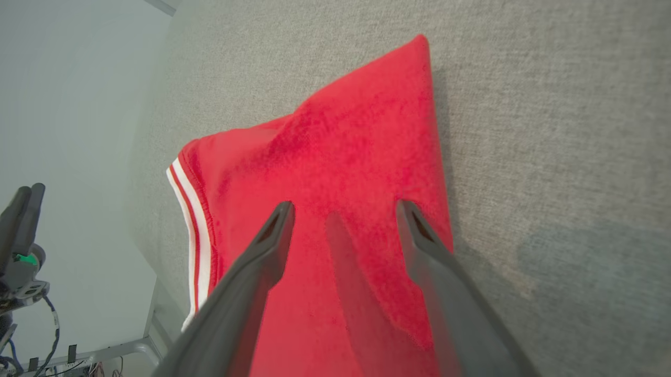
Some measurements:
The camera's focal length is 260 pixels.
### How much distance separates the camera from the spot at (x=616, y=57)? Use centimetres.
Depth: 7.7 centimetres.

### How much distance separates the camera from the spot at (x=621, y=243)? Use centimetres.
Depth: 7.6 centimetres.

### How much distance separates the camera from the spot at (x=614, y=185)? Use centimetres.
Depth: 7.7 centimetres.

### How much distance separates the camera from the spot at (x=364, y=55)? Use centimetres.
Depth: 14.0 centimetres.

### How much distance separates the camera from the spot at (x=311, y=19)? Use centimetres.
Depth: 16.9 centimetres.

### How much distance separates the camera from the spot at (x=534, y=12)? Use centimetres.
Depth: 9.3 centimetres.

